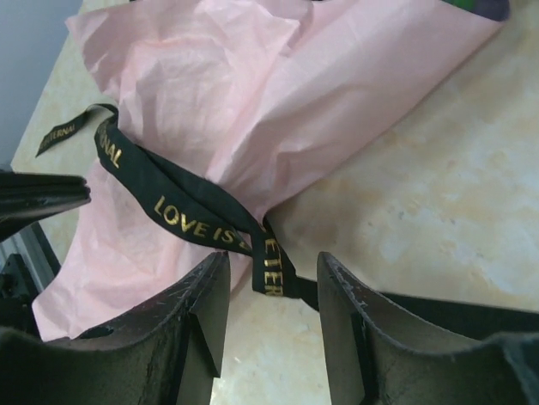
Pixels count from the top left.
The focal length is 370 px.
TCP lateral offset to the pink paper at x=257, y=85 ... Left 8 millimeters.
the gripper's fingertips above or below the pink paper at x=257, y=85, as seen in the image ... Below.
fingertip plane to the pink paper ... 93 millimeters.
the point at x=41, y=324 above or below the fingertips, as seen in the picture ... Below.
